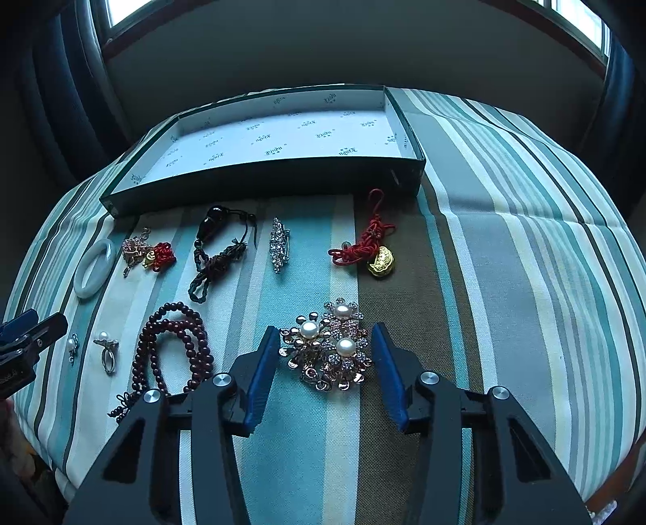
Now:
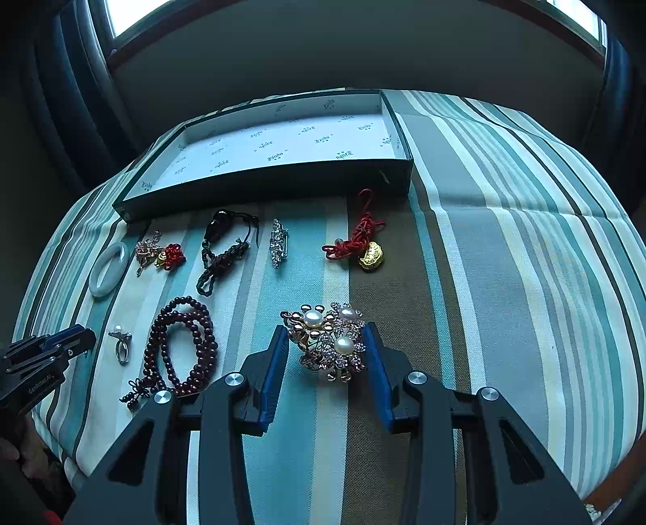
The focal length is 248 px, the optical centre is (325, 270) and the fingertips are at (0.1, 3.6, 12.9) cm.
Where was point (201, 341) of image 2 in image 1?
[195, 353]
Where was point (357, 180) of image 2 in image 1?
[363, 179]
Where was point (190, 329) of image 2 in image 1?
[182, 340]
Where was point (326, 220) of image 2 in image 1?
[330, 221]
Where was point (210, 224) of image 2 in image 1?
[204, 221]
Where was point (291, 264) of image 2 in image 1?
[294, 269]
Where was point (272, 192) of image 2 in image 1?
[271, 189]
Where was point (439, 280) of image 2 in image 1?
[452, 287]
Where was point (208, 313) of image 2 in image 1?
[201, 322]
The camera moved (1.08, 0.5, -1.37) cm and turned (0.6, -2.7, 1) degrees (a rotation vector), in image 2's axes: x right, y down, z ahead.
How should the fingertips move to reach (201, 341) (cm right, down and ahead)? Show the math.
Match in image 1: (195, 353)
Lens distortion: too large to triangulate
Depth by eye ~ 13.3 cm
Right of the camera ~ -7.6 cm
Down from the camera ~ 4.3 cm
Offset = (right, down, depth) - fingertips = (-7.6, 4.3, 13.3) - (0.1, 3.6, 12.9) = (-7.7, 0.7, 0.4) cm
Would the fingertips close on that exact spot? no
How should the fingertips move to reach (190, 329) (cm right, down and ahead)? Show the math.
Match in image 1: (182, 340)
Lens distortion: too large to triangulate
Depth by eye ~ 13.5 cm
Right of the camera ~ -8.4 cm
Down from the camera ~ 3.7 cm
Offset = (right, down, depth) - fingertips = (-8.4, 3.7, 13.5) - (0.1, 3.6, 12.9) = (-8.5, 0.1, 0.6) cm
Would the fingertips close on that exact spot? no
